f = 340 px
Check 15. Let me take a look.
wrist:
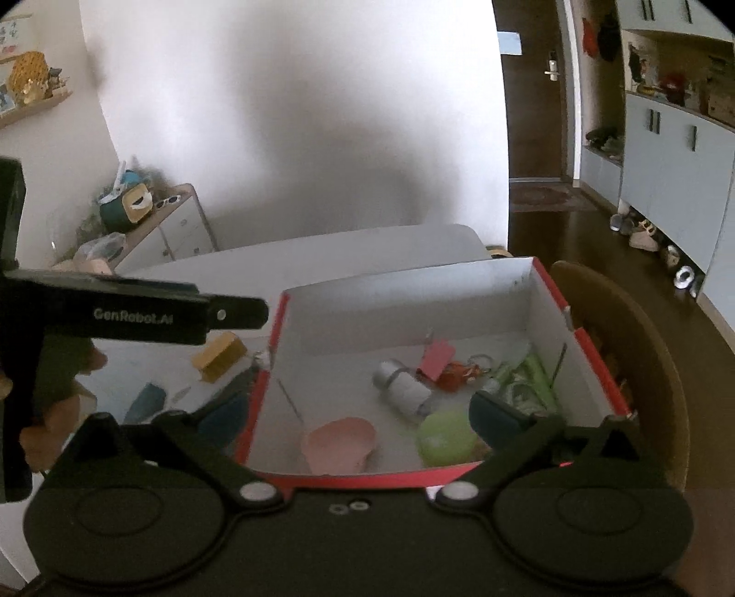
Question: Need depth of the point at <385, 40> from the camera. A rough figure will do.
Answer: 33 inches

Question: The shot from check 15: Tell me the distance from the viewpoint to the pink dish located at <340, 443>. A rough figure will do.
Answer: 12 inches

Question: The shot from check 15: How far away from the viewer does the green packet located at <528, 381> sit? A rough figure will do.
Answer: 12 inches

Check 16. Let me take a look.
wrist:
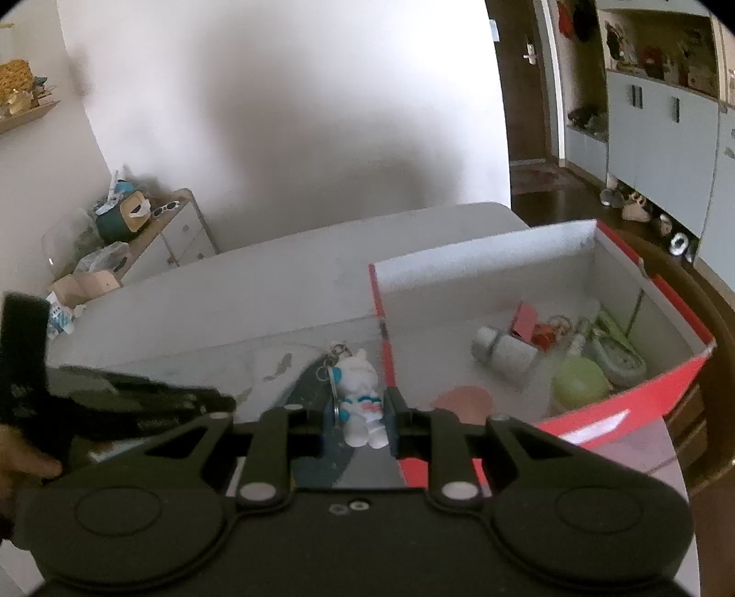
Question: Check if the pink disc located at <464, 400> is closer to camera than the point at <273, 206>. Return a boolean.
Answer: True

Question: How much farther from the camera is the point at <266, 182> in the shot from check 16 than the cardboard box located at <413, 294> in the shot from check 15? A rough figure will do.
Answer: 32 inches

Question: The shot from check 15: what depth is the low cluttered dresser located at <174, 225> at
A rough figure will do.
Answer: 42 inches

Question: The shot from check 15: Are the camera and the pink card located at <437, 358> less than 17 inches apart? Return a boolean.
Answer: True

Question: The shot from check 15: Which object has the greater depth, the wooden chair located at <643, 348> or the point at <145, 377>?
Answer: The point at <145, 377>

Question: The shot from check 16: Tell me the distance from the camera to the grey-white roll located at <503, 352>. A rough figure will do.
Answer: 12 inches

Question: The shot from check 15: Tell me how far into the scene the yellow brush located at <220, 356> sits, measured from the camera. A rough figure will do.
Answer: 16 inches

